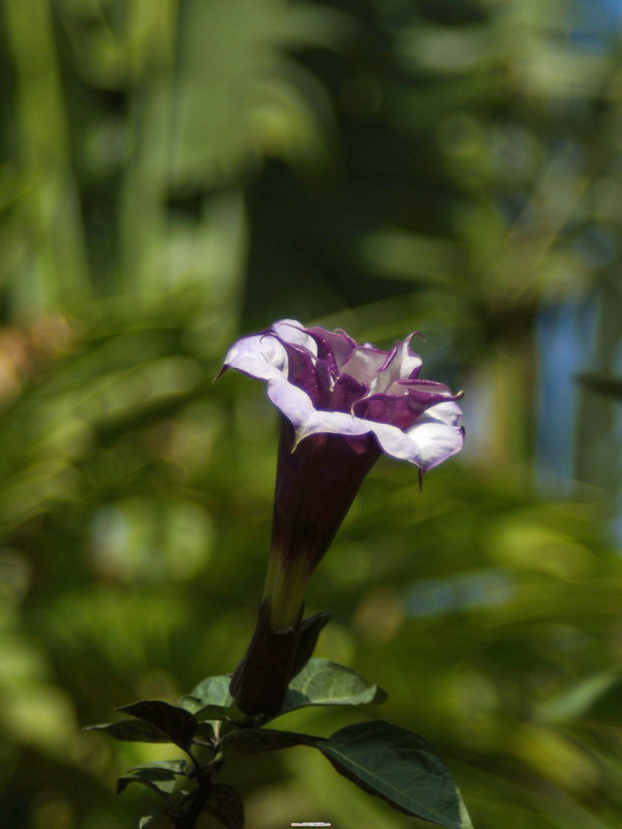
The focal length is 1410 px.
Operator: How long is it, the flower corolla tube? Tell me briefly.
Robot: Around 159 mm, longest side.
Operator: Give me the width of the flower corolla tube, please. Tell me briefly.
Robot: That'd be about 97 mm.
